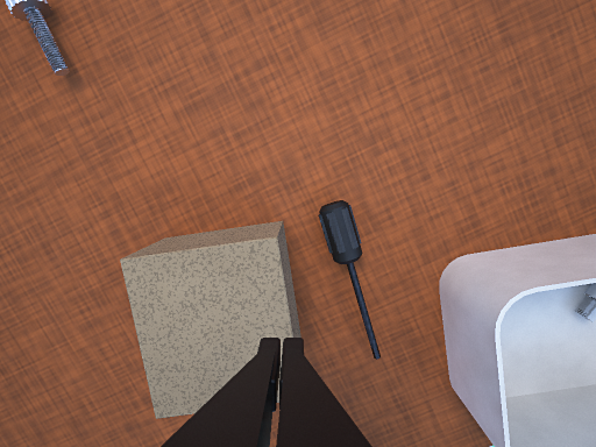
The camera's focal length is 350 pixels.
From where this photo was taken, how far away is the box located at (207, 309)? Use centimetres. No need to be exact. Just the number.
20
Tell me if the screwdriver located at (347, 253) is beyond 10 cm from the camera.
Yep.
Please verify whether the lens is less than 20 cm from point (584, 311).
Nope.
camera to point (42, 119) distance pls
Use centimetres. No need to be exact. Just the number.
25
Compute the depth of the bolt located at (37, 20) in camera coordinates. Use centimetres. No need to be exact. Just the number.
23
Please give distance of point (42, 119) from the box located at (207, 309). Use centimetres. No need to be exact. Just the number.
19
